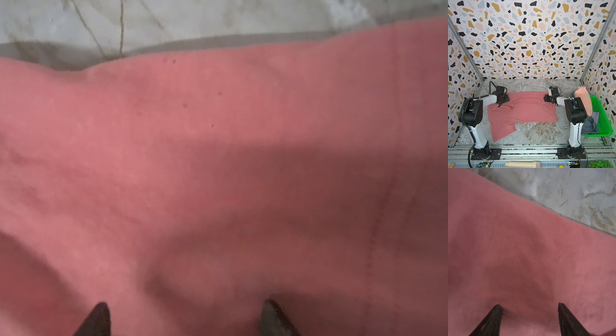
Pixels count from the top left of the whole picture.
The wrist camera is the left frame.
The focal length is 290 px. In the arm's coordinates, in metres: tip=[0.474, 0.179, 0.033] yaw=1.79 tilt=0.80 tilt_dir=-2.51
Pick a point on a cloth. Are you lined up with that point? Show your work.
Cloth: pixel (137, 165)
Spot straight below the gripper: (194, 309)
Error right in the image ≈ -0.024 m
Error up in the image ≈ 0.050 m
Image right, in the arm's axes = (cos(yaw), sin(yaw)) = (cos(1.79), sin(1.79)) = (-0.217, 0.976)
Image up, in the arm's axes = (-sin(yaw), cos(yaw)) = (-0.976, -0.217)
Move = error right * image right + error up * image up = -0.024 * (-0.217, 0.976) + 0.050 * (-0.976, -0.217) = (-0.044, -0.034) m
Target = tip + move = (0.474, 0.179) + (-0.044, -0.034) = (0.430, 0.145) m
Distance to move = sqrt((-0.044)^2 + (-0.034)^2) = 0.056 m
Lined up (within 0.02 m)? 0.056 >= 0.02, so no
